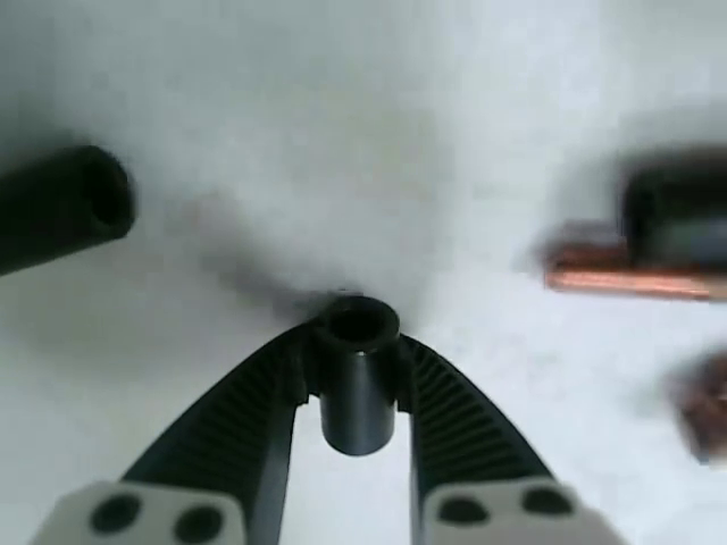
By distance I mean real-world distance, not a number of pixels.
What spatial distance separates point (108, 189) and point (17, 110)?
0.84 inches

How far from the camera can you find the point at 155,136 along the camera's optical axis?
0.328 ft

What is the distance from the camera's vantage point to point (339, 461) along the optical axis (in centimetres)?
15.7

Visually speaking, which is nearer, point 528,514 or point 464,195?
point 528,514

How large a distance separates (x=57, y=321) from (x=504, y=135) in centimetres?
11.6

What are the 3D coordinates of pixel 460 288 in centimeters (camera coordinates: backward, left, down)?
(-11.9, -2.0, 0.4)

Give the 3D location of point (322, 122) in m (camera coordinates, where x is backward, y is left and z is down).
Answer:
(-0.097, 0.010, -0.029)

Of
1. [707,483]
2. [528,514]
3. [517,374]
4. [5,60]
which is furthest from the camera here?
[707,483]

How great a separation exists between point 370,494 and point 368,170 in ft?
0.366

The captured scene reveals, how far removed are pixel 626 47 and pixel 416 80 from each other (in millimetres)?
36

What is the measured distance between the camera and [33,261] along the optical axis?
10.3 cm

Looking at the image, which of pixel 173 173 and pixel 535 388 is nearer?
pixel 173 173

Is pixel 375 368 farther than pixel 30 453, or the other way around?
pixel 30 453

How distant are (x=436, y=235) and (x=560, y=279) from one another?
27 millimetres

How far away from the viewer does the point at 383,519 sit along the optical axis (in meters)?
0.173

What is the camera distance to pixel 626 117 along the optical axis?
94 mm

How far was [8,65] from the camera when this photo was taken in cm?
9.3

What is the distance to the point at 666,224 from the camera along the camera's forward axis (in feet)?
0.295

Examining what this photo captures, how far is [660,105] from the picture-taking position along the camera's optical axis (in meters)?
0.093

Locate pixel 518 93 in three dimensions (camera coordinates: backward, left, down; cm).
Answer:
(-9.3, -2.6, -3.2)

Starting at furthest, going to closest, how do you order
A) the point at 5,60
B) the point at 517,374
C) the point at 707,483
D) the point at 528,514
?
the point at 707,483, the point at 517,374, the point at 5,60, the point at 528,514

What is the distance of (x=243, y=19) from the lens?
0.087 meters

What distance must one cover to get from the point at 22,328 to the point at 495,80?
0.128 m
